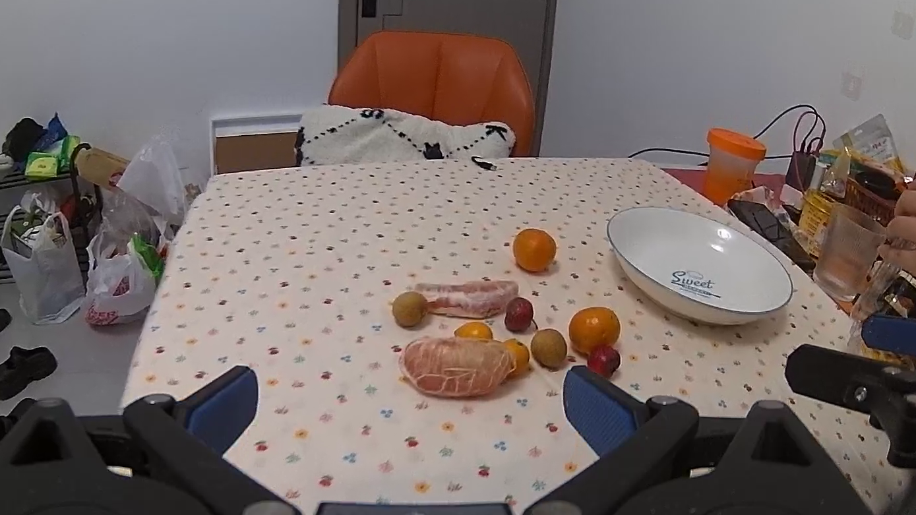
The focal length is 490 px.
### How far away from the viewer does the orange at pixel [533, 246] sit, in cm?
around 43.7 centimeters

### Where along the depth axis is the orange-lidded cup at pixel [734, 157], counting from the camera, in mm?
around 610 millimeters

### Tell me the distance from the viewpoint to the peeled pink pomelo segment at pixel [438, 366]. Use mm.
around 305 millimeters

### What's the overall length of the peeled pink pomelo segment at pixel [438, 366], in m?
around 0.071 meters

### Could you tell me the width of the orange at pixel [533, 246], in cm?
around 4.1 centimeters

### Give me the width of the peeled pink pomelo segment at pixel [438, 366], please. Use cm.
around 3.8 centimeters

